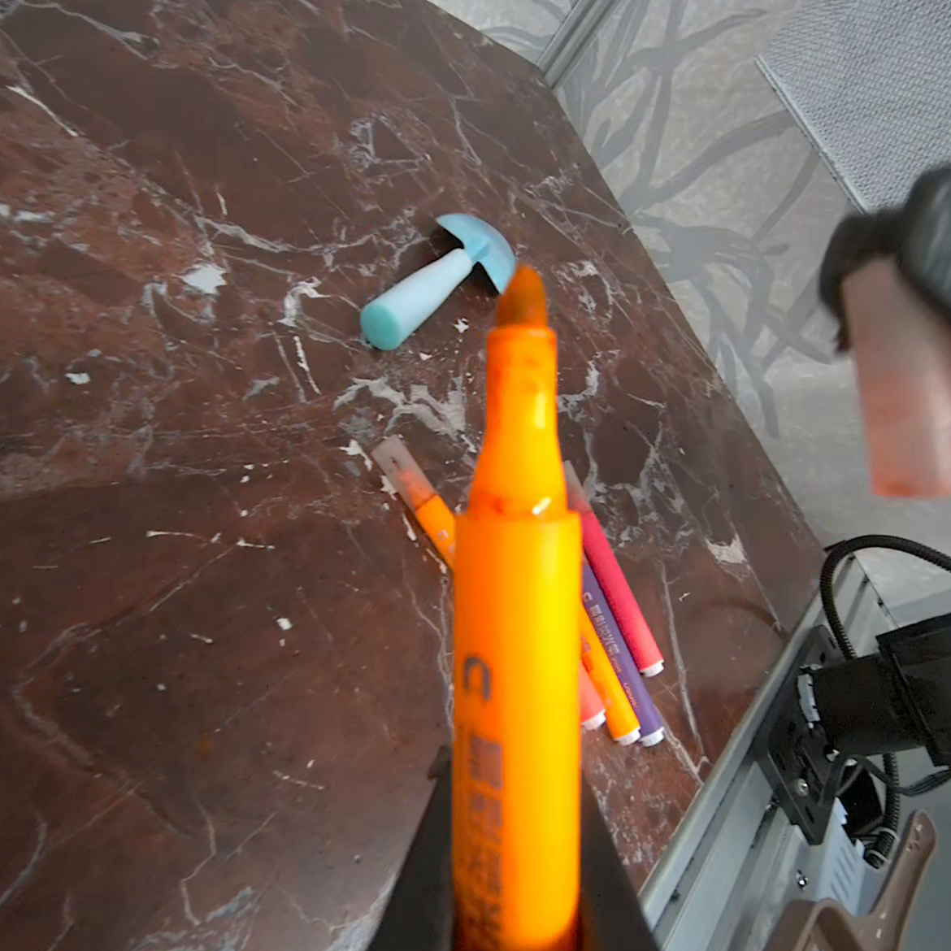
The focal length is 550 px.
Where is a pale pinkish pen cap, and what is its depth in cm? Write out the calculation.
Location: (402, 472)
Edge pixels: (381, 441), (424, 502)
Size in pixels = sqrt((424 - 381)^2 + (502 - 441)^2) = 75 px
Actual size: about 3.5 cm
Depth = focal length * actual size / size in pixels = 550 * 3.5 / 75 = 25.7 cm
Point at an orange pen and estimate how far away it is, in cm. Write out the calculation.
Location: (516, 580)
Edge pixels: (454, 620), (578, 620)
Size in pixels = 578 - 454 = 124 px
Actual size: about 1.4 cm
Depth = focal length * actual size / size in pixels = 550 * 1.4 / 124 = 6.2 cm
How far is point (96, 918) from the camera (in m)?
0.15
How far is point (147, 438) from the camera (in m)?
0.21
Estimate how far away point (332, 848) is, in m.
0.19
